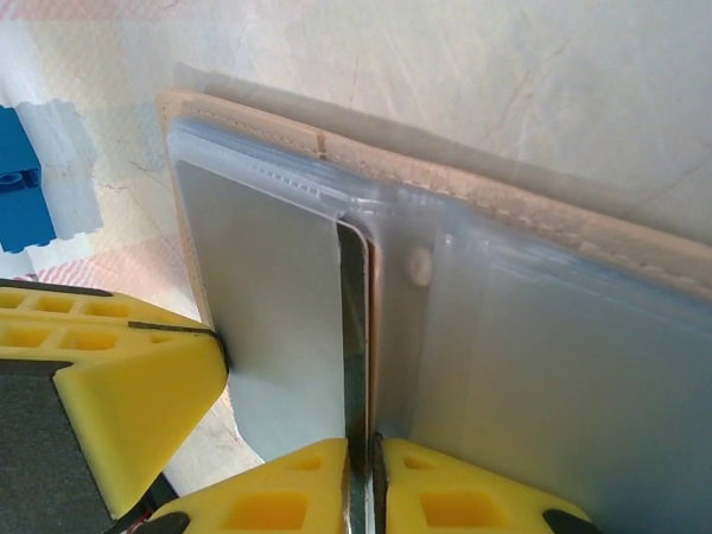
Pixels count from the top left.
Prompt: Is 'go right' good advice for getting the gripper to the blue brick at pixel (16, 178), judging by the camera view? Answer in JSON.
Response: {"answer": "no"}

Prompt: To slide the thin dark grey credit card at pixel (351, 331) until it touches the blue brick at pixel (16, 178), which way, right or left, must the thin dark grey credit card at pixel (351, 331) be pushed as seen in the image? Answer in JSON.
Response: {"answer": "left"}

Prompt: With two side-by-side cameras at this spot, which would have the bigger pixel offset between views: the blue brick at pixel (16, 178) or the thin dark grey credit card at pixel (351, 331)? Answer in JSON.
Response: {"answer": "the thin dark grey credit card"}

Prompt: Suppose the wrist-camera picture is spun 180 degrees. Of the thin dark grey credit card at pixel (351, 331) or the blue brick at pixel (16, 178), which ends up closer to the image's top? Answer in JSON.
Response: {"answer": "the thin dark grey credit card"}

